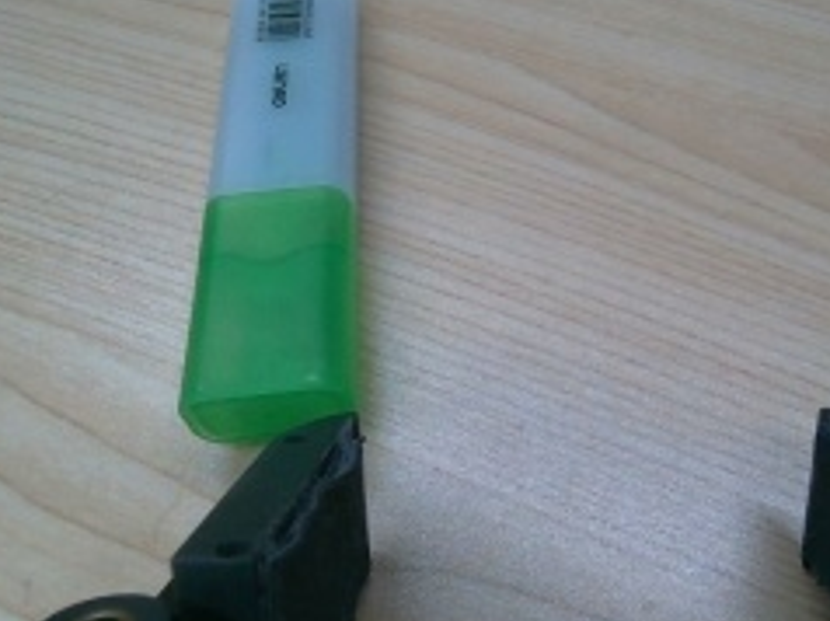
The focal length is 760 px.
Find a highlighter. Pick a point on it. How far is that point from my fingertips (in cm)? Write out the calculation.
Where the fingertips would meet: at (581, 452), depth ≈ 11.2 cm
Highlighter: at (273, 319), depth ≈ 11.0 cm
Forward = object depth − fingertip depth = 11.0 − 11.2 = -0.2 cm
Right of the fingertips ≈ -4.5 cm
Down from the fingertips ≈ -1.9 cm
Straight-line distance = √(forward² + right² + down²) = √((-0.2)² + (-4.5)² + (-1.9)²) = 4.9 cm
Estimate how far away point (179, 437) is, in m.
0.12
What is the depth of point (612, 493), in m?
0.11
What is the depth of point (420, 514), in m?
0.11
